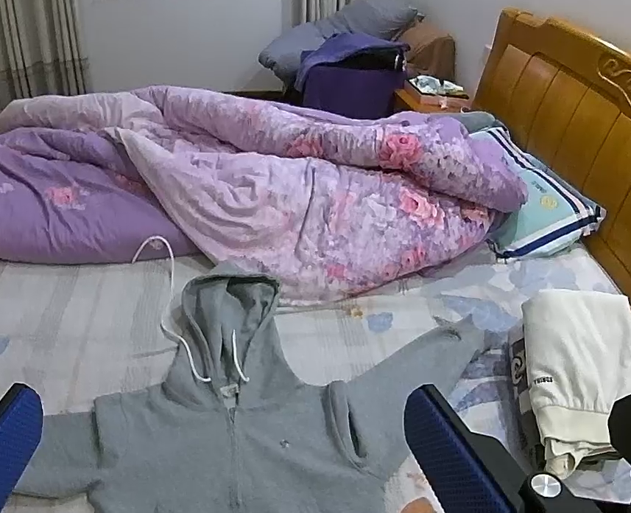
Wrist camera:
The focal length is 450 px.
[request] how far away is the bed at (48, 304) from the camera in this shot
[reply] About 89.7 centimetres.
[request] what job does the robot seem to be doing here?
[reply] It looks like it's about to fold a grey hoodie that's laid out flat.
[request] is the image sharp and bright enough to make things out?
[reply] Yes, the lighting is fairly even and most things are clear, though fine detail is a bit soft.
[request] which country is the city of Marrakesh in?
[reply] Marrakesh is in Morocco.
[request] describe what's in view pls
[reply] A grey zip-up hoodie is spread on a bed with a bunched-up purple and pink floral quilt behind it, a folded white garment on the right, a wooden headboard, and blue and black gripper parts at the bottom.
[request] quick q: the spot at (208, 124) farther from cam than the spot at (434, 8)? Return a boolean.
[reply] False
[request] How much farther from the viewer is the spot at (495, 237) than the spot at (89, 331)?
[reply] About 26.5 centimetres.
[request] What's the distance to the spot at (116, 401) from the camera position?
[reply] About 66.3 centimetres.
